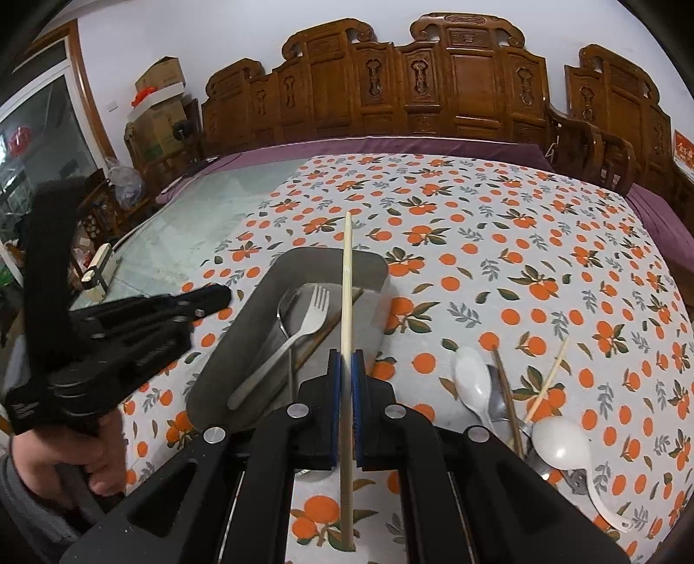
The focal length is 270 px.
Measured in 3D, the distance from point (515, 265) to point (444, 317) is 0.13 m.
The estimated depth of point (164, 162) from the camera is 1.33 m.
Measured in 3D, the distance from point (164, 97) to point (291, 155) is 1.26 m.
Of the two, point (331, 274) and point (164, 97), the one nearest the camera is point (331, 274).
Point (252, 204) is at a depth of 0.53 m.
From where the picture was taken, point (515, 265) is about 0.28 m away.
